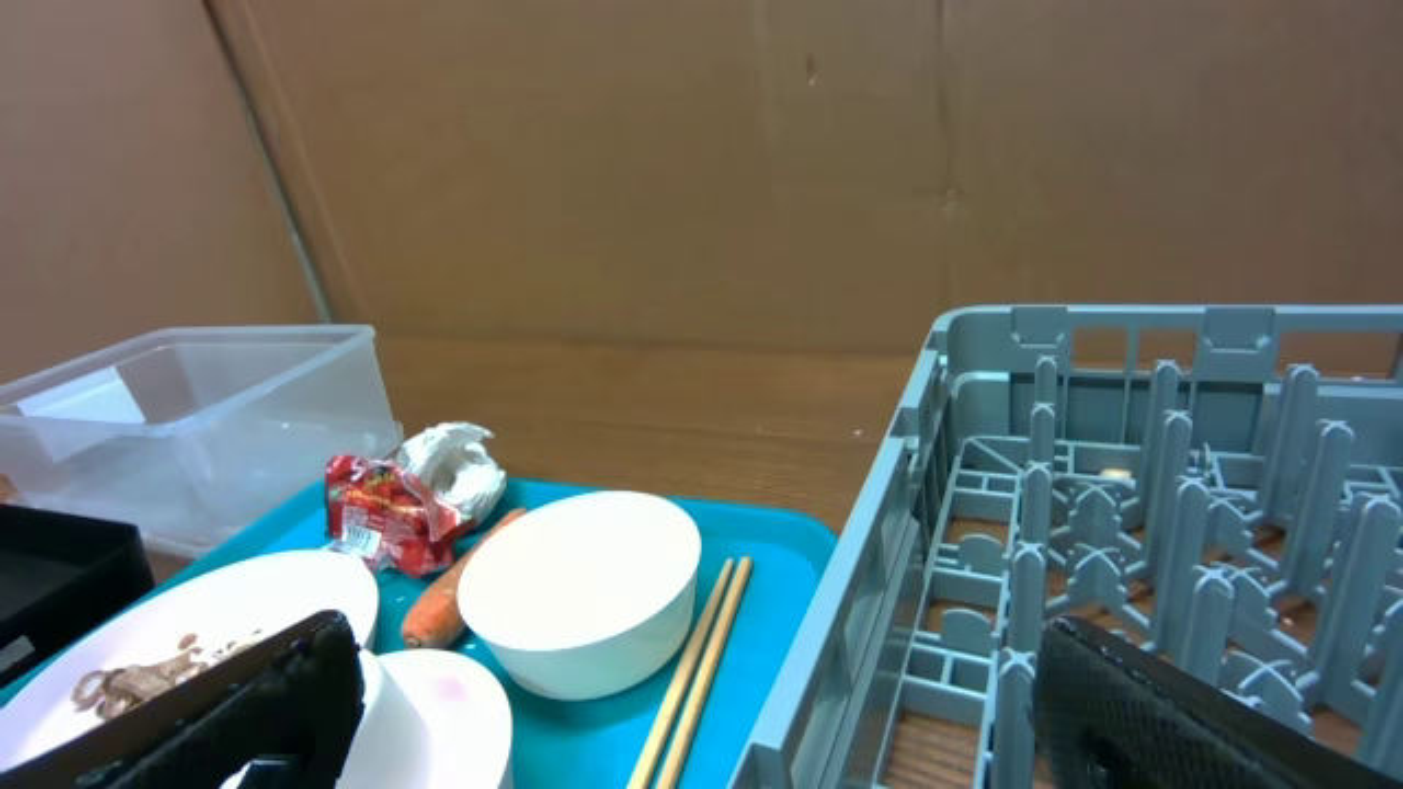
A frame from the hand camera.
If the red shiny snack wrapper were pushed to the right in the image, would it end up nearer the photo's centre?

Yes.

Would a gripper entering from the right border of the photo reach the red shiny snack wrapper sooner than one entering from the left border?

No.

